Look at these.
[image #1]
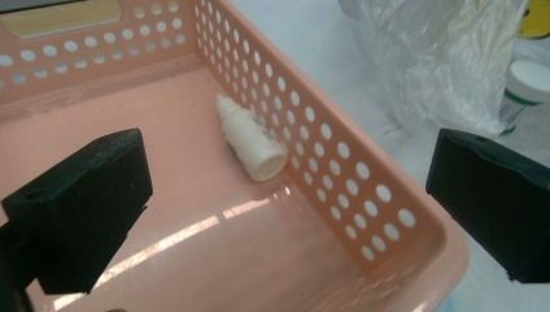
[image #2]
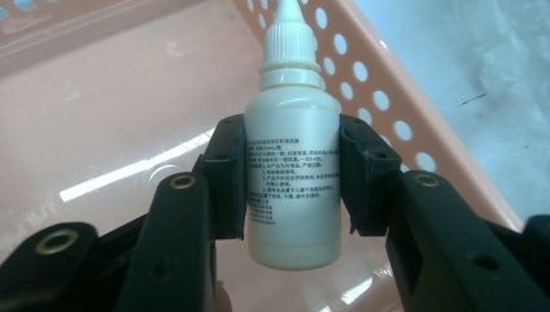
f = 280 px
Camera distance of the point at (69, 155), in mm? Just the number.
166
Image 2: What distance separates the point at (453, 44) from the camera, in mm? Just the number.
205
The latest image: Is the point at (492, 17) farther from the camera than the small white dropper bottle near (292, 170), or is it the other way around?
point at (492, 17)
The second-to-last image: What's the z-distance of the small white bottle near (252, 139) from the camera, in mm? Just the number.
198
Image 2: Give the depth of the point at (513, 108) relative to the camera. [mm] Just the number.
196
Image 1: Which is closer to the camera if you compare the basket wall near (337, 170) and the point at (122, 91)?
basket wall near (337, 170)
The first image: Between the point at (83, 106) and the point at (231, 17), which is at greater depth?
point at (83, 106)
